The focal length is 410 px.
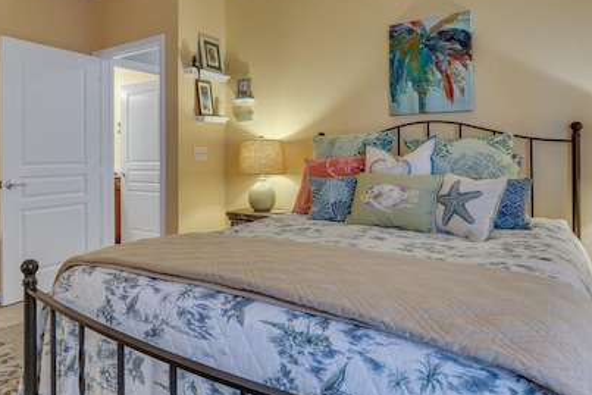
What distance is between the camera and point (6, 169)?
2905mm

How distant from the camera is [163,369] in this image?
3.85ft

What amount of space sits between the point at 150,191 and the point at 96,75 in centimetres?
153

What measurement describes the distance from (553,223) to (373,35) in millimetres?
1614

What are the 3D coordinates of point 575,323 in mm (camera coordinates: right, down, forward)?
(569, 252, 927)

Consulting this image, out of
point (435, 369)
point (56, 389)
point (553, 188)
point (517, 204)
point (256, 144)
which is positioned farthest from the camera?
point (256, 144)

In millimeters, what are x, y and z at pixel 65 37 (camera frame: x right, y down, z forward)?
(-2093, -1452, 3447)

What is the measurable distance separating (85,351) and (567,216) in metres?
2.48

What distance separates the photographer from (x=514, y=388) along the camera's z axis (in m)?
0.77

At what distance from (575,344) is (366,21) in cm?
256

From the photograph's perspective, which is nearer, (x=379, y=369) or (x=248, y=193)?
(x=379, y=369)

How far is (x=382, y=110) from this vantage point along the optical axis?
288 cm

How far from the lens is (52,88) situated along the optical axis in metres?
3.17

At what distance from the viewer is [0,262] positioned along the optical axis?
3.06m

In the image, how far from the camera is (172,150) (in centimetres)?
318

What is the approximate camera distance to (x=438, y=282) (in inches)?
43.9

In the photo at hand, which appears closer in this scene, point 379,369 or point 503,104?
point 379,369

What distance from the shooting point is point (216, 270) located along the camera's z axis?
117cm

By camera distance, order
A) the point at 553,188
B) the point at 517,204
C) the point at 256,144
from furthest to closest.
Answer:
the point at 256,144 > the point at 553,188 > the point at 517,204

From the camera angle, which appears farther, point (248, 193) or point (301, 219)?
point (248, 193)

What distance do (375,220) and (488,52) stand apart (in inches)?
53.0

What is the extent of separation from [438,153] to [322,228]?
81 centimetres

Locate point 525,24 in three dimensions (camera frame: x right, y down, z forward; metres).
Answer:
(1.33, -1.02, 2.41)
